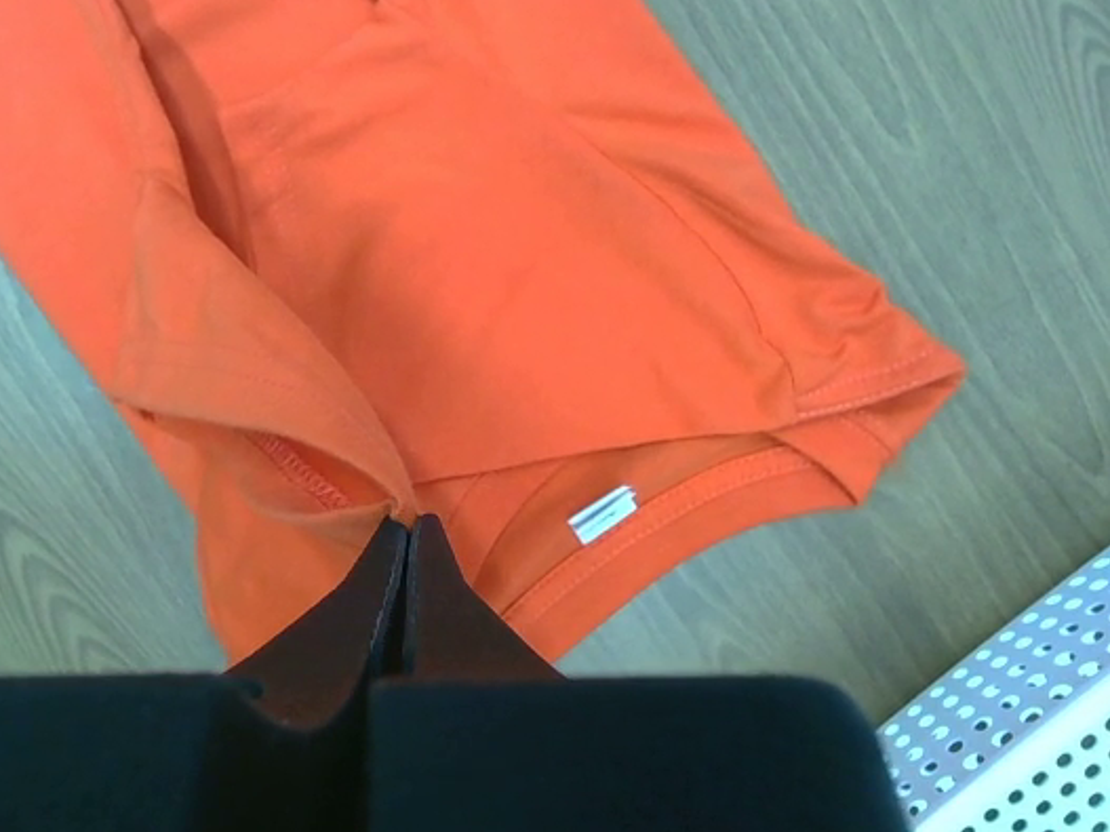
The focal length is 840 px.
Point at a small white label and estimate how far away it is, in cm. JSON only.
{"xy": [613, 506], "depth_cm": 31.7}
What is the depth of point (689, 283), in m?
0.31
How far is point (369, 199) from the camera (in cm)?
30.5
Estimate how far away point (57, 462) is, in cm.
32.5
